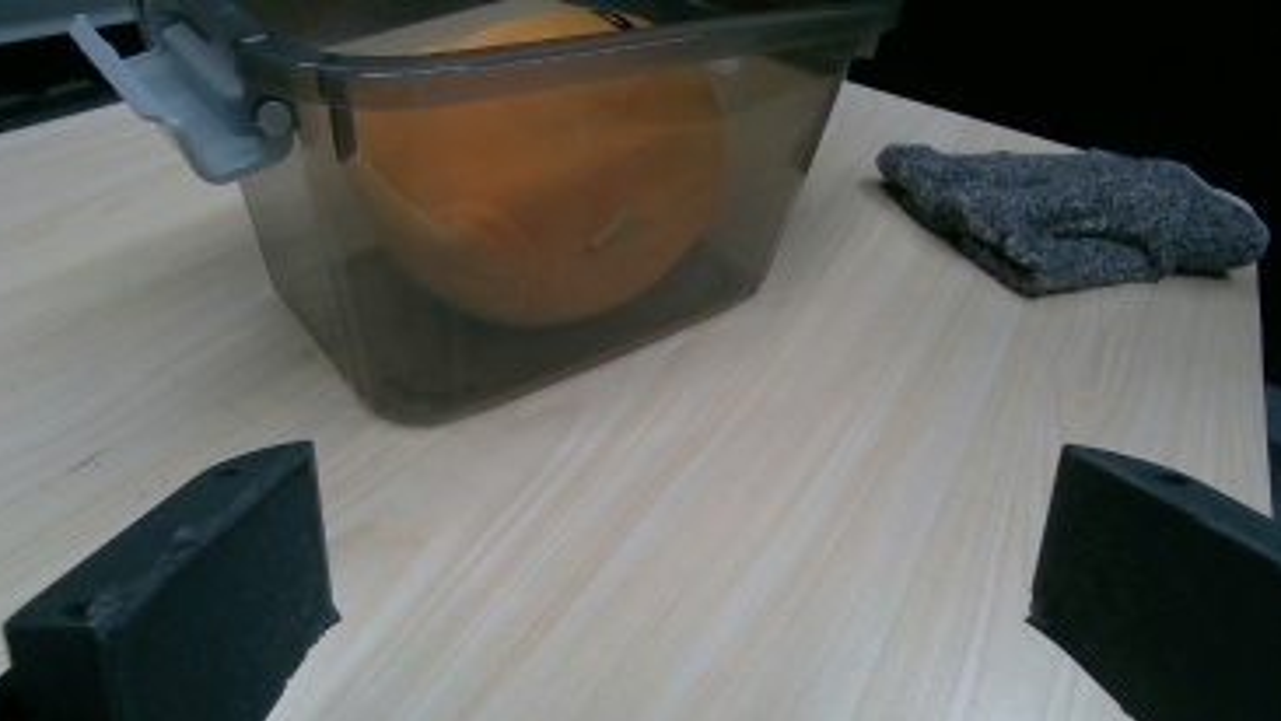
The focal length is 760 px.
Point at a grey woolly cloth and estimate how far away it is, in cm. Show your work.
Pixel: (1069, 211)
Endpoints: (916, 218), (1269, 231)
Span in the image = √((1269 - 916)² + (231 - 218)²) = 353 px
Real span ≈ 18.1 cm
Distance = focal length · real span / span in the image = 760 · 18.1 / 353 = 39.0 cm
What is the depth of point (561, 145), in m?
0.22
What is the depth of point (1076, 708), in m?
0.21
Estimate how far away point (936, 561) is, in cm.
24.8
